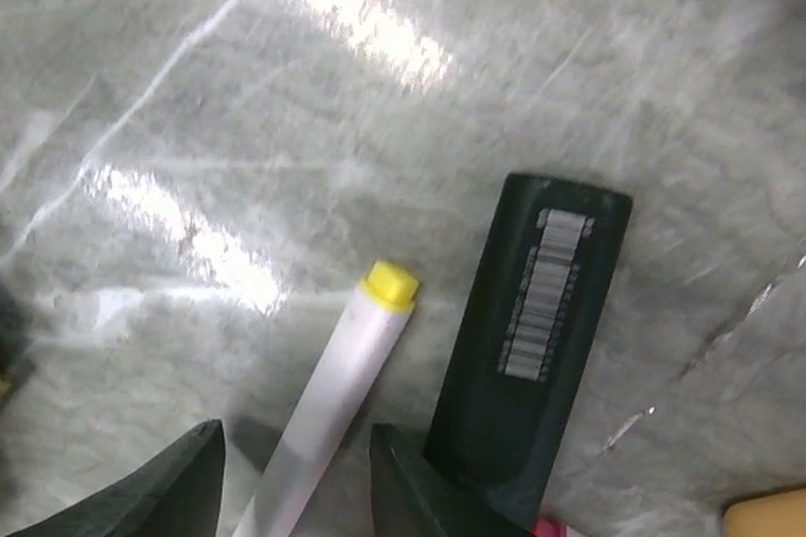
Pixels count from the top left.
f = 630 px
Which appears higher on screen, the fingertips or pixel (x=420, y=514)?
The fingertips.

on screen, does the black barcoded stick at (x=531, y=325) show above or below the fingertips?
Above.

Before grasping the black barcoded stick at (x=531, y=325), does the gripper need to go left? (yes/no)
No.

